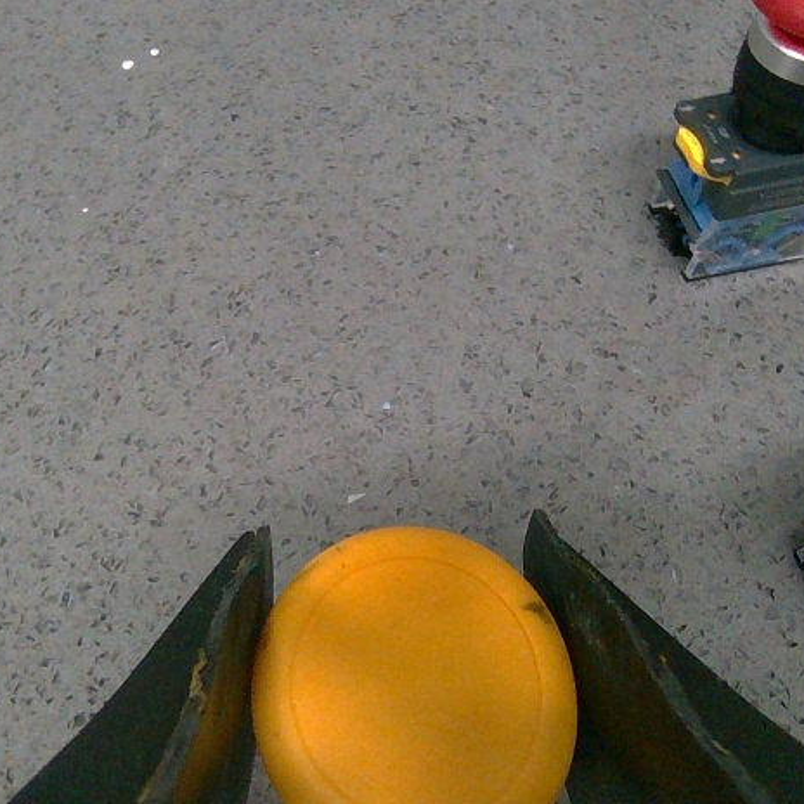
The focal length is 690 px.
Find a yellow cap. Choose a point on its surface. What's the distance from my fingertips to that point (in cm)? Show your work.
Where the fingertips would meet: pixel (384, 544), depth ≈ 10.2 cm
Yellow cap: pixel (414, 681), depth ≈ 7.7 cm
Ahead = object depth − fingertip depth = 7.7 − 10.2 = -2.5 cm
Right of the fingertips ≈ 0.1 cm
Down from the fingertips ≈ 1.0 cm
Straight-line distance = √(ahead² + right² + down²) = √((-2.5)² + 0.1² + 1.0²) = 2.7 cm
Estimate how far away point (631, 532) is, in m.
0.160
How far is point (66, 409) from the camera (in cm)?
19.6
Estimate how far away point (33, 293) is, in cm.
22.0
